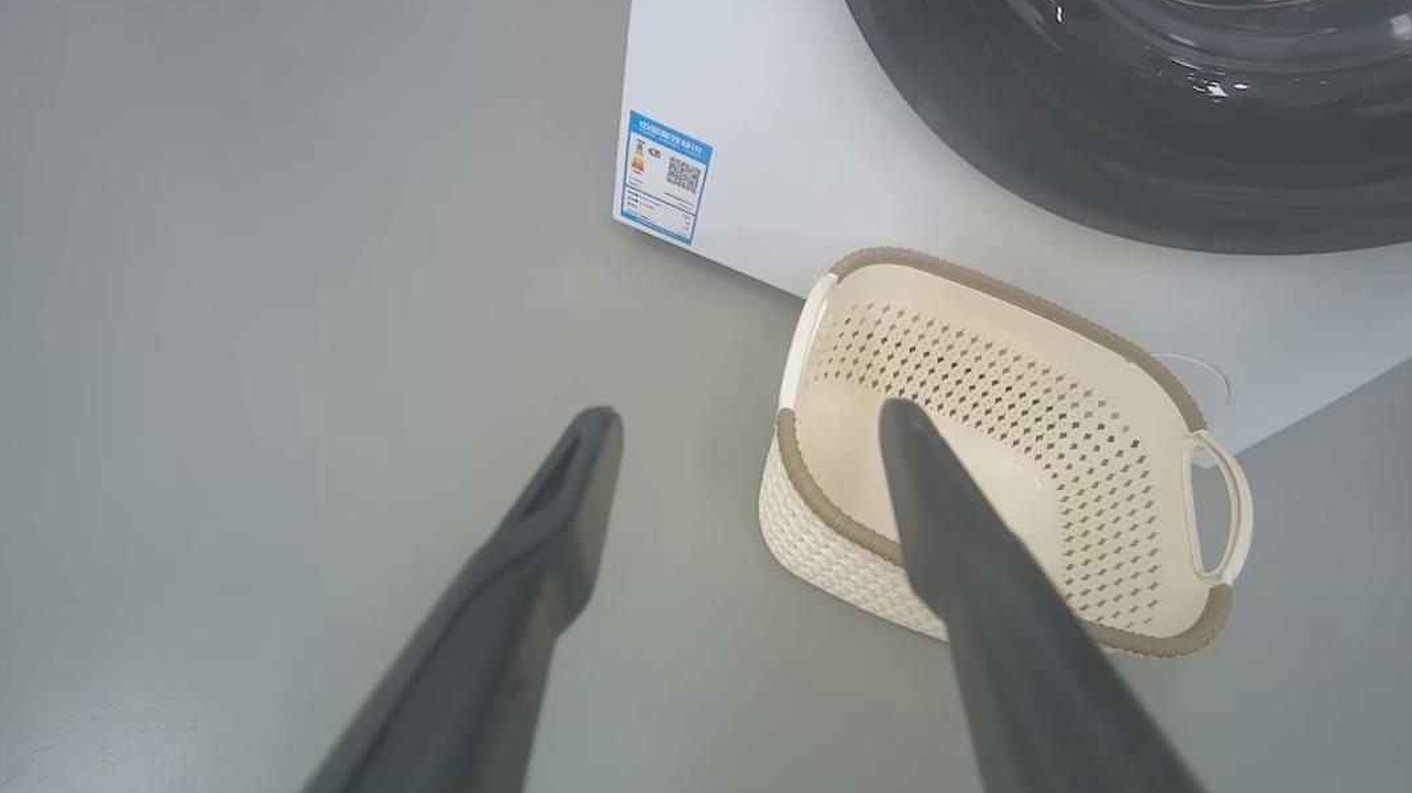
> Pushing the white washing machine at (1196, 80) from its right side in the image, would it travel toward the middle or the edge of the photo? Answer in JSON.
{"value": "the middle"}
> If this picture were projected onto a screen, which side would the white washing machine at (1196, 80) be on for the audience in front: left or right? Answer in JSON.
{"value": "right"}
